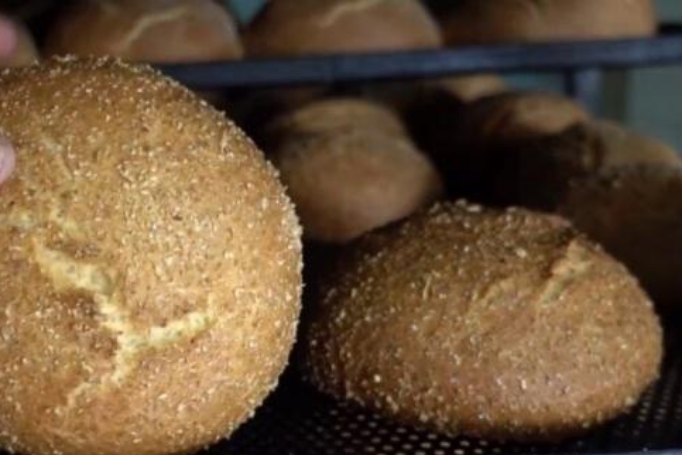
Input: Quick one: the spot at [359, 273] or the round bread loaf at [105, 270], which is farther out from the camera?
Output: The spot at [359, 273]
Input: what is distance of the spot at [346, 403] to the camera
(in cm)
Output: 64.6 cm
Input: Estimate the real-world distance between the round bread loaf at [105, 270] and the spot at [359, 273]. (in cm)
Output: 15.1 cm
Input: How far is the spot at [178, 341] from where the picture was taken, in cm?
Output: 55.8 cm
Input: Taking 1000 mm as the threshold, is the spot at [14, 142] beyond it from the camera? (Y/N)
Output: N
